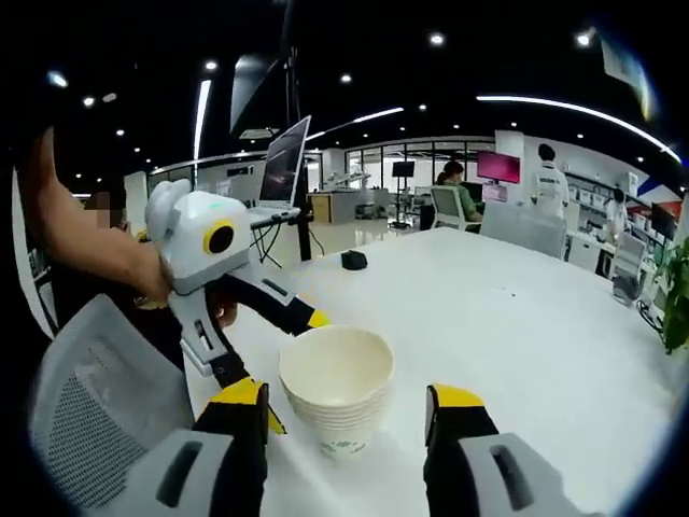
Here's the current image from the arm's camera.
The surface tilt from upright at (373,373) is 57°.
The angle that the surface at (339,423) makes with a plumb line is 3°.
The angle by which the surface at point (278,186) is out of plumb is 16°.
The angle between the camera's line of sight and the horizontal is 19°.
